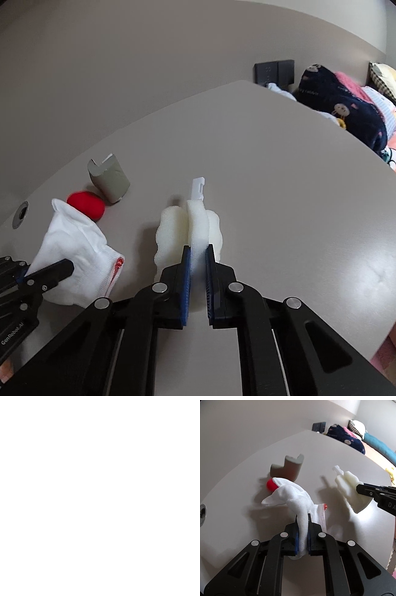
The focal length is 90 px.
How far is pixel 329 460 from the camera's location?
0.263m

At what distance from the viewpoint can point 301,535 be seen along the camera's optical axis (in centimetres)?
8.7

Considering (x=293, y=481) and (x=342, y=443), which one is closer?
(x=293, y=481)

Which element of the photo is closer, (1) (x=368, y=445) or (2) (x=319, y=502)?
(2) (x=319, y=502)

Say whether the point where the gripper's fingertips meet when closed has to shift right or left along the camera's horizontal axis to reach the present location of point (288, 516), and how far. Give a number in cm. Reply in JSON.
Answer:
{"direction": "left", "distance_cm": 2.5}

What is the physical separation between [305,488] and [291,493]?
9.5 cm

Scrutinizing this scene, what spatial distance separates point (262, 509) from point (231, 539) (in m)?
0.089

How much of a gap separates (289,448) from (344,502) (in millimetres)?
243

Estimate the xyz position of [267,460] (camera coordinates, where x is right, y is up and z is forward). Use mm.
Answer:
(-88, 106, 243)

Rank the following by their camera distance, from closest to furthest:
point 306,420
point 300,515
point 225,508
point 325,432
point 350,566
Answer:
point 350,566, point 300,515, point 225,508, point 306,420, point 325,432

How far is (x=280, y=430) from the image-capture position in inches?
11.17

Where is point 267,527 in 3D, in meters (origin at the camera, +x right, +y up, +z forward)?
(-0.055, -0.051, 0.151)

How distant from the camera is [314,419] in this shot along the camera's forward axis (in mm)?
376

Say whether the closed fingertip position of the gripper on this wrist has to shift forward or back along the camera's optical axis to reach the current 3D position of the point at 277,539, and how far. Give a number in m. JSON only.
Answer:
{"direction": "back", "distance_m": 0.059}

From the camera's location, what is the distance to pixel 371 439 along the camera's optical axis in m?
1.112

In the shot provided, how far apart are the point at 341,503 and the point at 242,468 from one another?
0.274m

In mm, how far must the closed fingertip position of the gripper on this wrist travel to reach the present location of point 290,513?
43

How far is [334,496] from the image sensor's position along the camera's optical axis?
0.193 meters

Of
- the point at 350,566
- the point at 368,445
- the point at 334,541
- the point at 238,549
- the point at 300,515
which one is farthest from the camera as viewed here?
the point at 368,445

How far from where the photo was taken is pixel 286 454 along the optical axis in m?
0.263

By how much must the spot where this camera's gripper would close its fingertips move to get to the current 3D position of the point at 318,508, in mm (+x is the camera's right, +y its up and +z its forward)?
(24, 17, 10)

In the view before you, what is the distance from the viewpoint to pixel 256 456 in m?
0.254

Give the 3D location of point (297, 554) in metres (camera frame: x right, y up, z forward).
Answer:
(-0.001, -0.047, 0.067)

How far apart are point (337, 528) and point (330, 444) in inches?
13.48

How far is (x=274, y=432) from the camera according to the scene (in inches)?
10.49

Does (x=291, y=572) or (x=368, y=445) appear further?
(x=368, y=445)

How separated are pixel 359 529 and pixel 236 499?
0.270 metres
